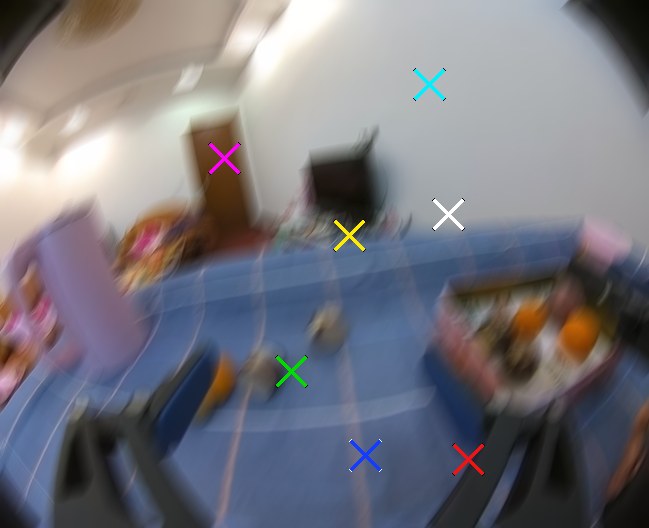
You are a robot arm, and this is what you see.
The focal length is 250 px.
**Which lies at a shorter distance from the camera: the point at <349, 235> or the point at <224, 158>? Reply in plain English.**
Closer: the point at <349, 235>

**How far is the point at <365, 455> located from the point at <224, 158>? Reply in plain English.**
445.3 centimeters

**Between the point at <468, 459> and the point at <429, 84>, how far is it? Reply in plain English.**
I get 146.3 centimeters.

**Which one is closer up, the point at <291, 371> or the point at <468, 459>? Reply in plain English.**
I'd say the point at <468, 459>.

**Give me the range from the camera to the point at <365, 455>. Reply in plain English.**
That's 13.5 centimeters.

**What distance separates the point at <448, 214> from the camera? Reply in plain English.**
Maybe 117.4 centimeters.

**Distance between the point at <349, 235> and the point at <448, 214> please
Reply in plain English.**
Somewhere around 61.8 centimeters.

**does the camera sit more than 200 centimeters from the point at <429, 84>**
nope

